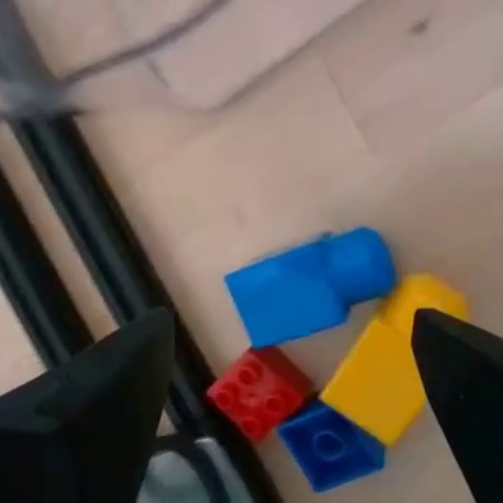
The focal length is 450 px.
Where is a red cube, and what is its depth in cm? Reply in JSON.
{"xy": [256, 391], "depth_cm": 19.0}
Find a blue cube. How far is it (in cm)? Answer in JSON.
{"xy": [329, 446], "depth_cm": 18.0}
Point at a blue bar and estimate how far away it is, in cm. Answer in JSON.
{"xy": [305, 285], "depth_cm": 16.5}
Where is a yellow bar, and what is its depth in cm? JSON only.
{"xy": [393, 366], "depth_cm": 16.1}
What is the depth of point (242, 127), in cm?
19.0
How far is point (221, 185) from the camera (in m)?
0.199
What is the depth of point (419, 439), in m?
0.190
